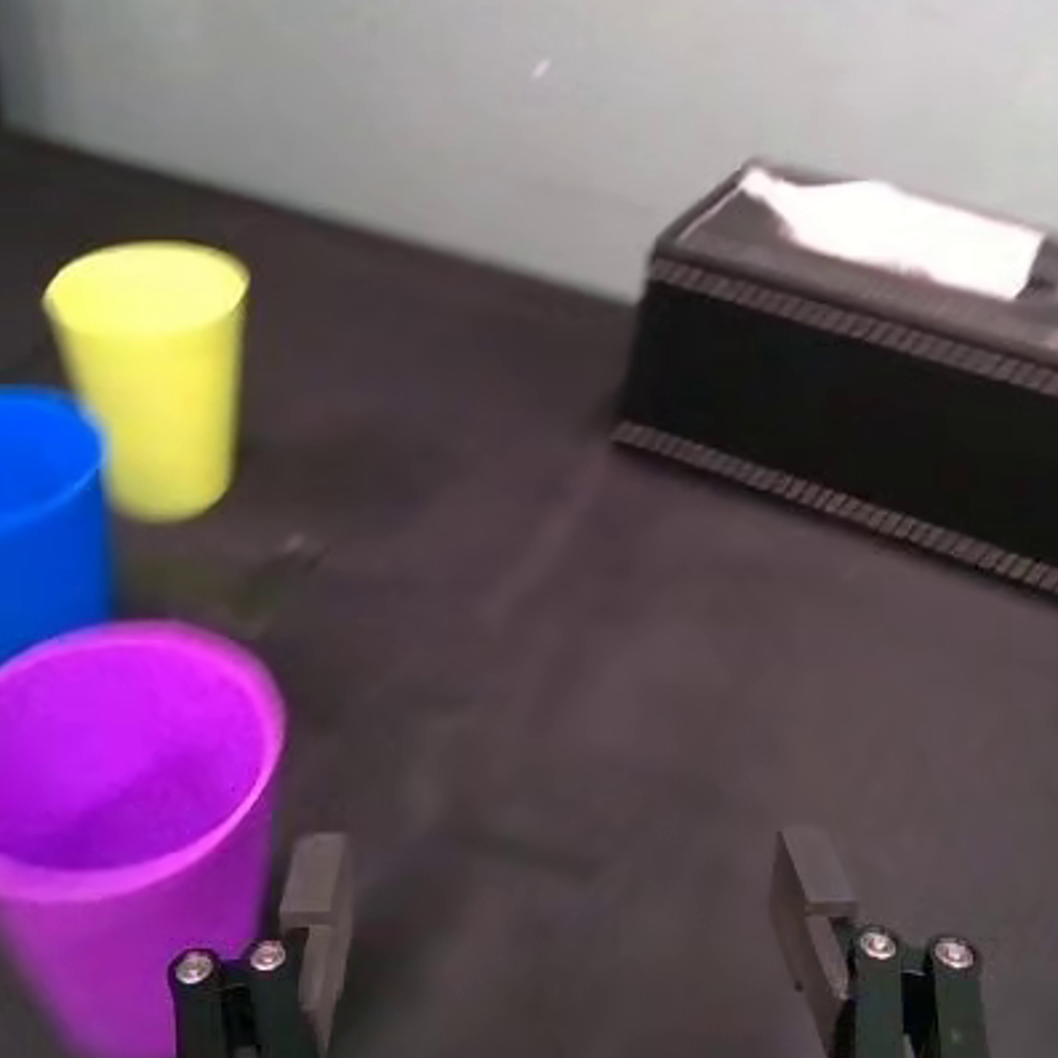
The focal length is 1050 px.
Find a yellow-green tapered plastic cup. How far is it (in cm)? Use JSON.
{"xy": [161, 305], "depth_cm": 38.4}
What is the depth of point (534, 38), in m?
0.79
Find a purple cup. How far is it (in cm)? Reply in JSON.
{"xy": [97, 779], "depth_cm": 24.0}
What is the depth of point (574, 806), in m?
0.30
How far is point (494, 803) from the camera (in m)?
0.30
